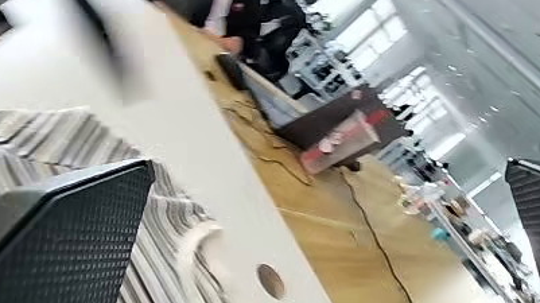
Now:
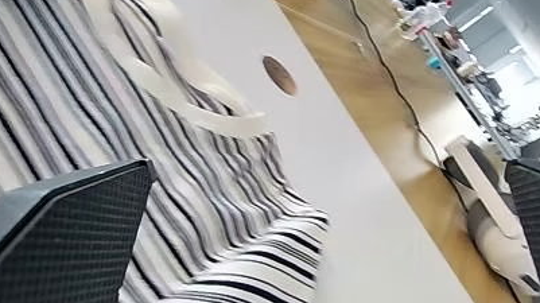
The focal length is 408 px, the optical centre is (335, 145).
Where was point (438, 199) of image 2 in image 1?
out of view
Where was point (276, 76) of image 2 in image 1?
[268, 281]
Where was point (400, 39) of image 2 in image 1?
[402, 215]
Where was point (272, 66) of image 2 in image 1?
[266, 273]
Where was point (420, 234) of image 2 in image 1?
out of view
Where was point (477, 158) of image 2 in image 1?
out of view
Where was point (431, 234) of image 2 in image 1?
out of view
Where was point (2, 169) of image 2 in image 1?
out of view
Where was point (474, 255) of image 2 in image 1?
out of view
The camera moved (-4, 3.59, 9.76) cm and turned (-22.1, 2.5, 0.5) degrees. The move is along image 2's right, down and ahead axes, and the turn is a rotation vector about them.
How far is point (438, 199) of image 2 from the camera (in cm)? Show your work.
In image 1: out of view, so can't triangulate
Depth: about 57.4 cm
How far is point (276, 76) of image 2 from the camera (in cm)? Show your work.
In image 1: (268, 281)
Lens distortion: small
Without the rotation = (268, 281) rotated by (22.1, -2.5, -0.5) degrees = (254, 120)
Disparity in y = 120 - 76 = 44 px
Pixels from centre = 120 - 145 = -25 px
Depth = (focal length * move down - pixels from centre * move ahead) / disparity = (408 * 3.59 - (-25) * 9.76) / 44 = (1464.72 - (-244)) / 44 = 1708.72 / 44 = 38.8 cm
